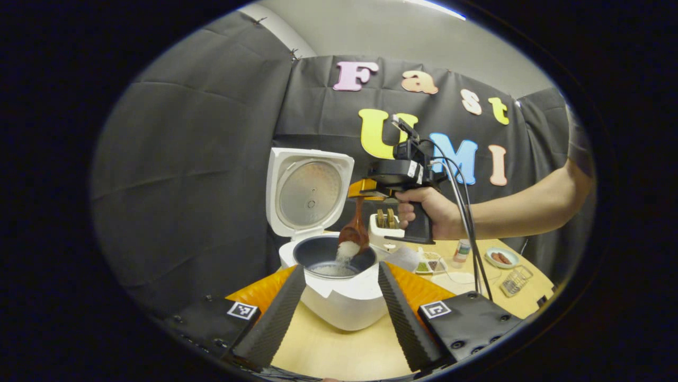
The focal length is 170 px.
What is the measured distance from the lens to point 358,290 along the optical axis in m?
0.251

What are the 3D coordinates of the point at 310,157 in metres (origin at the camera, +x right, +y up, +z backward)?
(-0.072, 0.098, -0.385)

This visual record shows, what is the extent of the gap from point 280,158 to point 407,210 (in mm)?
271

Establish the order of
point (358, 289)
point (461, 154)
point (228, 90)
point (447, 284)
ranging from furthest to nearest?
point (461, 154)
point (228, 90)
point (447, 284)
point (358, 289)

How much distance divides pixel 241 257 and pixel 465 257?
110.7cm

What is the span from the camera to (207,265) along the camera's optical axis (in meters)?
0.556

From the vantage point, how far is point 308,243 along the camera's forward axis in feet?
1.441

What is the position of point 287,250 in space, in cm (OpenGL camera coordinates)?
(-13.1, -15.7, -38.4)

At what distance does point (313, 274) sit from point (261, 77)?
44.14 inches

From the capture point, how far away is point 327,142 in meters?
0.929

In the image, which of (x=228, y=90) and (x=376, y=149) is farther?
(x=376, y=149)

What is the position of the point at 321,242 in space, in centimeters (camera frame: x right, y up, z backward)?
(-5.7, -16.3, -48.1)

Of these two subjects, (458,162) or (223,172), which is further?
(458,162)

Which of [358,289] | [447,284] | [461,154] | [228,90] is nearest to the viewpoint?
[358,289]

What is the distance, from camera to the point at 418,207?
268 millimetres

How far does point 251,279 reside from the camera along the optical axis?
0.824m

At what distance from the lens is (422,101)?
83.3 centimetres

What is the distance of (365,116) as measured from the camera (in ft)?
2.895

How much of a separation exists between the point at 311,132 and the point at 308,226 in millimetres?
685

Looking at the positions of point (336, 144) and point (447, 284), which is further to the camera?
point (336, 144)

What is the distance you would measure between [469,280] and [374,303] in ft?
1.571

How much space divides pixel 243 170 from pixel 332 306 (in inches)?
31.61

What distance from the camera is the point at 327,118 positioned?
2.989 feet
